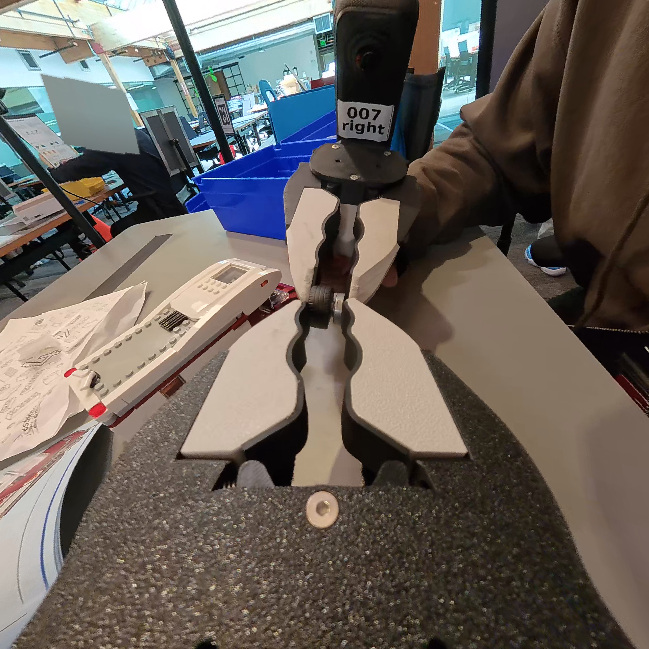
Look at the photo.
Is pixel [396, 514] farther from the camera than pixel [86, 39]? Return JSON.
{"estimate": false}
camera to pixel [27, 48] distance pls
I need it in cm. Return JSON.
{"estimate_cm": 459.7}
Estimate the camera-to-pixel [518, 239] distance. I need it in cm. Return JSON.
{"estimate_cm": 161.6}
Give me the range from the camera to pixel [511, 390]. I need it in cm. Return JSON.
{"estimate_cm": 19.5}
